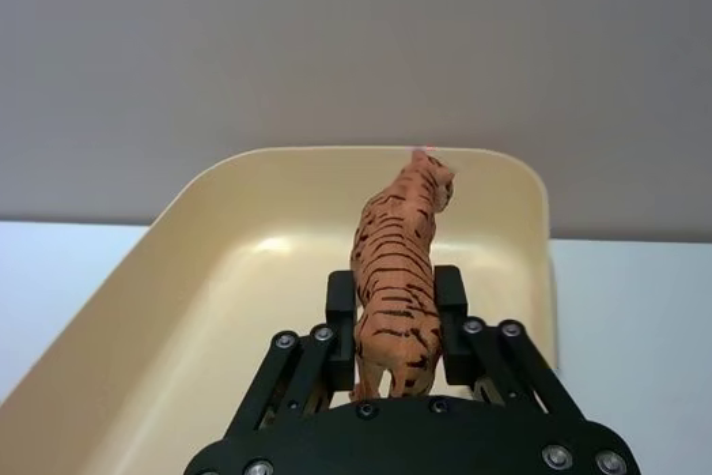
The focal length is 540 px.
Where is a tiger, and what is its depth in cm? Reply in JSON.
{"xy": [397, 332], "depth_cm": 14.6}
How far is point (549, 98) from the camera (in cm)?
33.3
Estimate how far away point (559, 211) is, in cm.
38.9
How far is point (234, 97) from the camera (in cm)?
38.0
